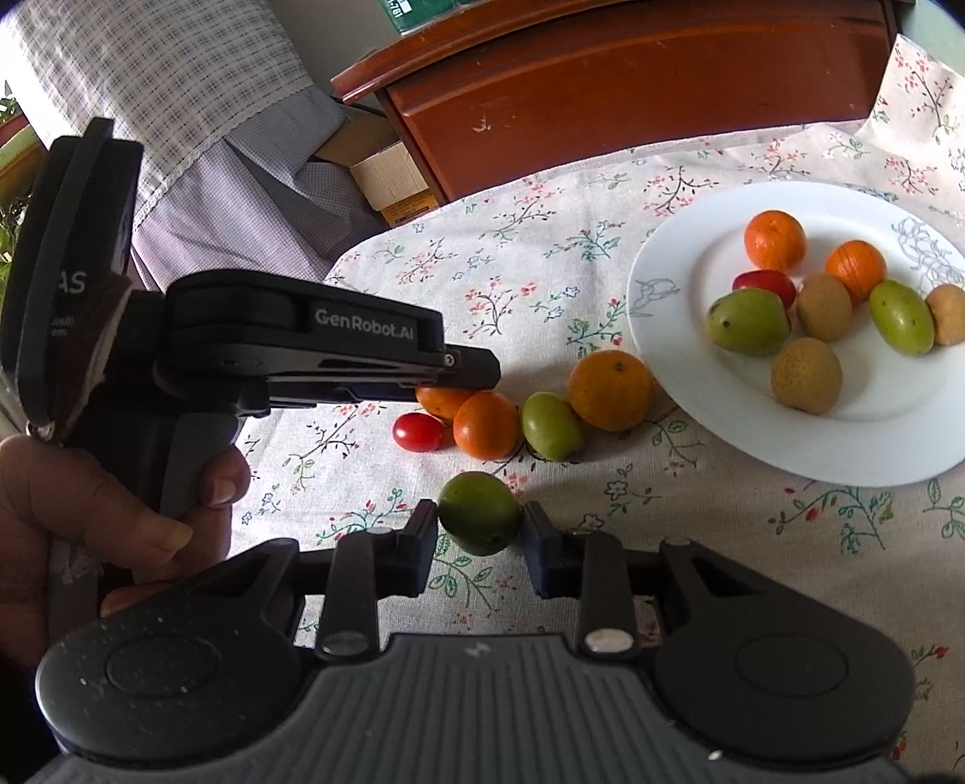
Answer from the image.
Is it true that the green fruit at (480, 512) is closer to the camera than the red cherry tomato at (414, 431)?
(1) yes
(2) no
1
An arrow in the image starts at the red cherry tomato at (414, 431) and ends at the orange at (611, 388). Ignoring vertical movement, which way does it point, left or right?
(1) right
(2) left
1
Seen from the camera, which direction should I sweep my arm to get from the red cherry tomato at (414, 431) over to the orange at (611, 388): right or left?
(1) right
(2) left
1
